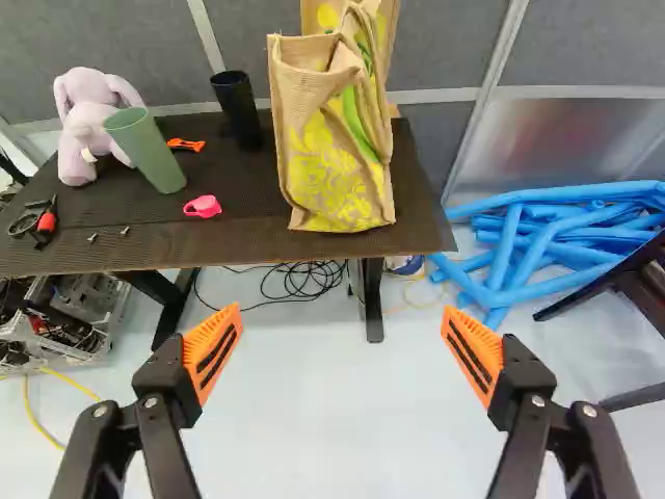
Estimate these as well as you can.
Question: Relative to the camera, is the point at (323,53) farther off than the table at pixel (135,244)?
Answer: No.

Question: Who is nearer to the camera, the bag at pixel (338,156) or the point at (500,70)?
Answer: bag at pixel (338,156)

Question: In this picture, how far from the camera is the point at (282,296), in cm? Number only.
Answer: 114.3

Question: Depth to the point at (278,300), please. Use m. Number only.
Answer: 1.131

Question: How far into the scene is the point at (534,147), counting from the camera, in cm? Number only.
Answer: 107.8

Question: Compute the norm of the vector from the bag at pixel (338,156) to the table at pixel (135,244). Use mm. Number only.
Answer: 455

